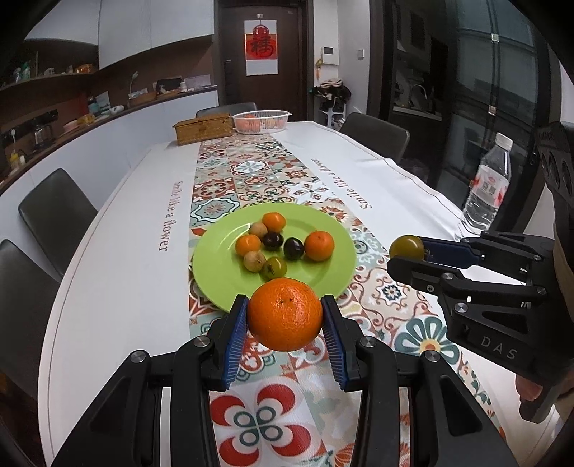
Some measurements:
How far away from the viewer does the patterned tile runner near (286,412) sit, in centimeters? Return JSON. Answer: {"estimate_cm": 15.9}
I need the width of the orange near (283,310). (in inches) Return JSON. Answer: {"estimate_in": 1.5}
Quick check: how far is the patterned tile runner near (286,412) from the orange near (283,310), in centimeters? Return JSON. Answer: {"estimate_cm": 13.6}
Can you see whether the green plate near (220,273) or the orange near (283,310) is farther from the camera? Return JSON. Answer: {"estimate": "green plate"}
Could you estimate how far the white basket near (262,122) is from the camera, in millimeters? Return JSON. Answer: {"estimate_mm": 838}
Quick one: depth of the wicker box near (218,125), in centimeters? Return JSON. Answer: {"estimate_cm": 81.7}
